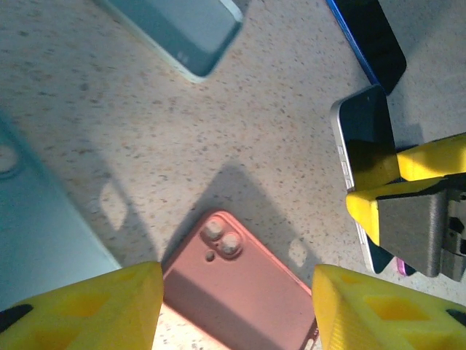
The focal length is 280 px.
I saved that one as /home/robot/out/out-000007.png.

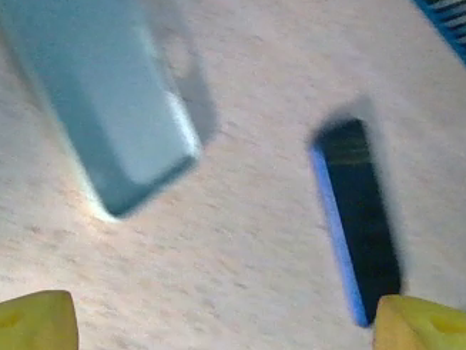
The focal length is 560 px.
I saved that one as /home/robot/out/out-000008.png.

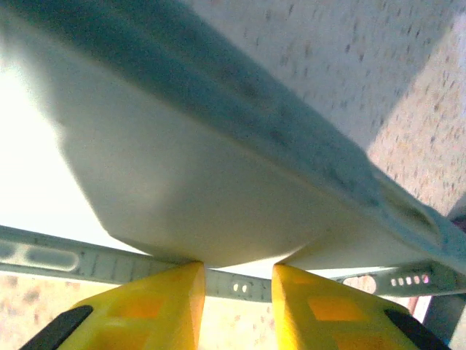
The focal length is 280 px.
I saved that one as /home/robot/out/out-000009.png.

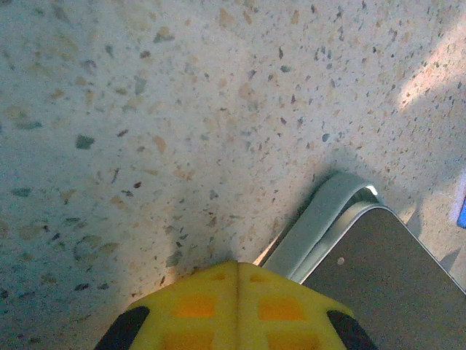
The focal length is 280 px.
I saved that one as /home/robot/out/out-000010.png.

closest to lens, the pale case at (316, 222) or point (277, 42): point (277, 42)
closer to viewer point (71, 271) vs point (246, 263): point (71, 271)
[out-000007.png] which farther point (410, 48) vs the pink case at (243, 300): point (410, 48)
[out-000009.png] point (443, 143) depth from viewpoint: 15.8 centimetres
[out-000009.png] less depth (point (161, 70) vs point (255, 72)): point (161, 70)
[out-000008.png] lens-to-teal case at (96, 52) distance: 27.3 centimetres
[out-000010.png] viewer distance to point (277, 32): 7.0 centimetres
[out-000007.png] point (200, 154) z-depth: 20.5 centimetres
